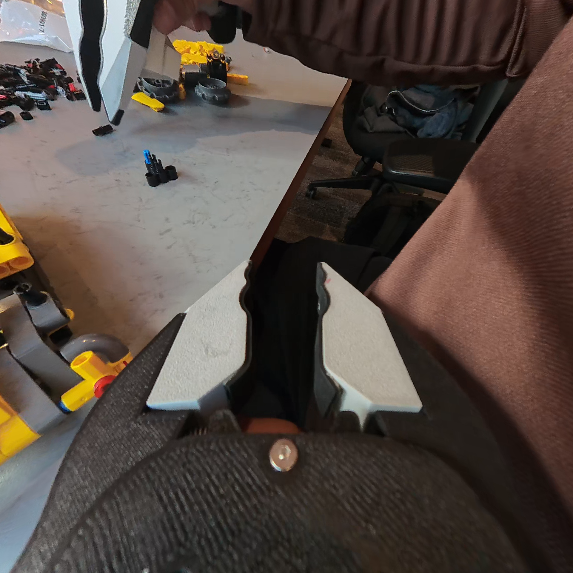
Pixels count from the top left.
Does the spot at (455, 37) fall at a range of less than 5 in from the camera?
No
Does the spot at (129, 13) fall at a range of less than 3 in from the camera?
No
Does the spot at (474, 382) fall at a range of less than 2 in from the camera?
No
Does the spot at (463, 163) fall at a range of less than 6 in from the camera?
No
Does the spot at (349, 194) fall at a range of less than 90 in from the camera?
Yes
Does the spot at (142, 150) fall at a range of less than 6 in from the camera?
No
